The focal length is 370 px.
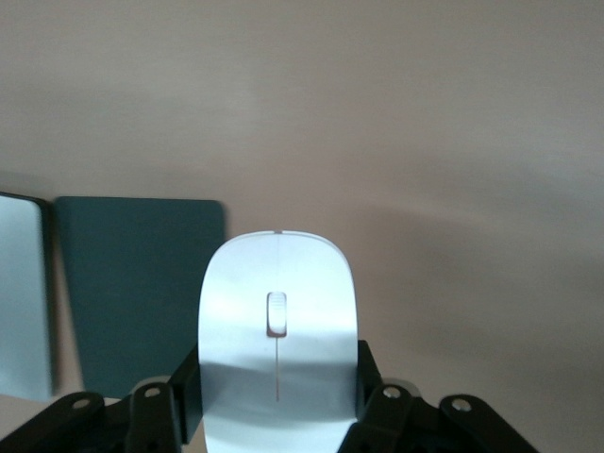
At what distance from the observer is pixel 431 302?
0.304 meters

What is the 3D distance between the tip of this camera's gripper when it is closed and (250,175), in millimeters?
173

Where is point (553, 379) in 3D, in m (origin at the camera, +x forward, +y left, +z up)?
(0.309, -0.212, -0.127)

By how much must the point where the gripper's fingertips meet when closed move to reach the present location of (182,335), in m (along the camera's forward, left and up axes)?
(0.175, 0.103, -0.035)

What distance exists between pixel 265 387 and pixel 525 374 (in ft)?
0.920

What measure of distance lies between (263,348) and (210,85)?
0.744 feet

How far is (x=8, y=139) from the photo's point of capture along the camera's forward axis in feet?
1.026

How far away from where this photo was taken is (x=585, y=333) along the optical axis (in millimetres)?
296

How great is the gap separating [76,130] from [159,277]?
0.142 m

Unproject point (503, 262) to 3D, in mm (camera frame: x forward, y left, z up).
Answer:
(290, -158, -26)

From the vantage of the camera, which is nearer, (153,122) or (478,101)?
(478,101)

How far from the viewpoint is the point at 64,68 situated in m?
0.293

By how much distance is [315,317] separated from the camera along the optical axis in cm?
12.9

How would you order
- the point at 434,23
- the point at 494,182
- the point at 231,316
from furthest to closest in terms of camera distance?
the point at 494,182 → the point at 434,23 → the point at 231,316

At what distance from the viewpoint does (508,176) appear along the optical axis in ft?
0.899

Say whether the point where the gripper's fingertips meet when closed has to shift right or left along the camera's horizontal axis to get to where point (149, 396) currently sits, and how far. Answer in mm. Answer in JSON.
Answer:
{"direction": "left", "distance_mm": 37}

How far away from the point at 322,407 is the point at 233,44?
25.6cm

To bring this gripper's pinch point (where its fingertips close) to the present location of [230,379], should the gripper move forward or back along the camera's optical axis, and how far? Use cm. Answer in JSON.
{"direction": "back", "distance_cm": 3.5}

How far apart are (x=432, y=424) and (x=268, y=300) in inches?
2.50

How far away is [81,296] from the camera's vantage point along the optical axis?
0.342m

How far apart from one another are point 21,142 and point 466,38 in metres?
0.368

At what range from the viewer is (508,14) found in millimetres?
250

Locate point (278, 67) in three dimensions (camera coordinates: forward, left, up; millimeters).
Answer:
(274, 20, 123)

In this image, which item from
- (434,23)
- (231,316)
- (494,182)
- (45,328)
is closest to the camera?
(231,316)

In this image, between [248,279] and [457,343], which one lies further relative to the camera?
[457,343]

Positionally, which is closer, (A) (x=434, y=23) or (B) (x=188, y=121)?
(A) (x=434, y=23)

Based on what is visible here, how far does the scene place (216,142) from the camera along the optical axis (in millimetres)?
293
